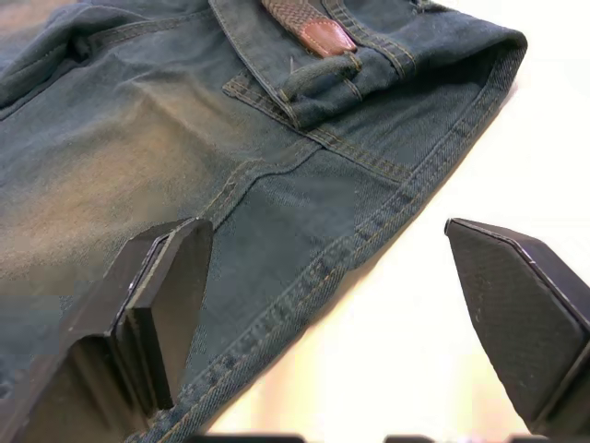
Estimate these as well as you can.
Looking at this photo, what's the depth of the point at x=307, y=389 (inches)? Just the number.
6.3
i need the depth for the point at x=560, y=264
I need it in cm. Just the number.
6.8
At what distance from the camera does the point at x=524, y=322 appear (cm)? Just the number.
7.0
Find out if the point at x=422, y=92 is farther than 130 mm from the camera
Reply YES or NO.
YES.
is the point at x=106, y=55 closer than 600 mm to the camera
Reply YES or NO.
YES.
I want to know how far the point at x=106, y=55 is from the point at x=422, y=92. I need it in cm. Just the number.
22.0
